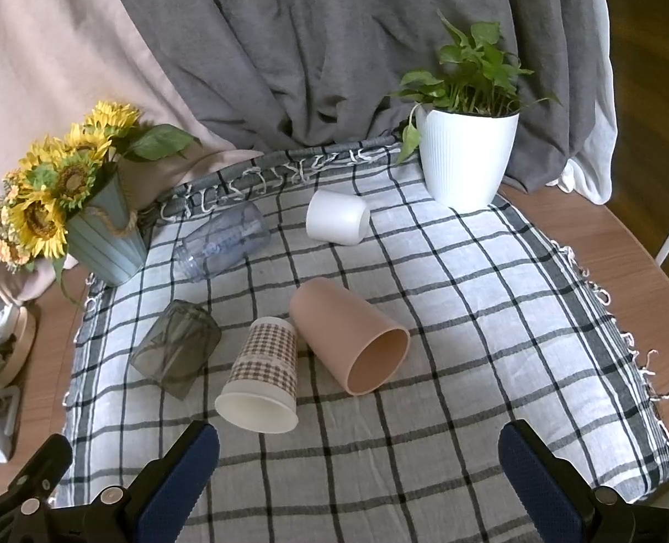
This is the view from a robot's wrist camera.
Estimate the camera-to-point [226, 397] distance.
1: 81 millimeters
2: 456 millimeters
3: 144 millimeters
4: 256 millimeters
4
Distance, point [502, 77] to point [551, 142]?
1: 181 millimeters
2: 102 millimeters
1
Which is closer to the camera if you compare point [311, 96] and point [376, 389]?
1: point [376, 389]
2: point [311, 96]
1
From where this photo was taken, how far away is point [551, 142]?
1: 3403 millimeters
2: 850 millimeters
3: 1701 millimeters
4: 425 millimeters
4
